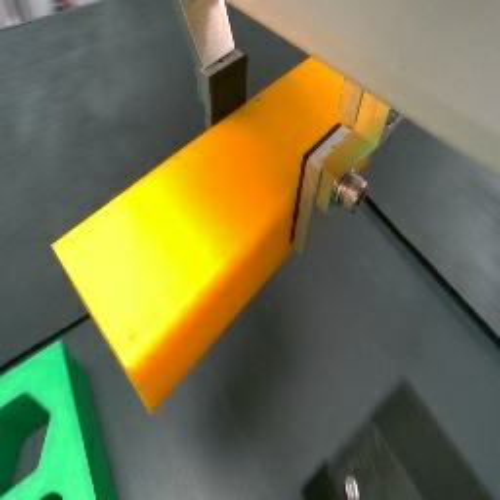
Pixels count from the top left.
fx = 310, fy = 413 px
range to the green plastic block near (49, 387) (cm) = 23.5
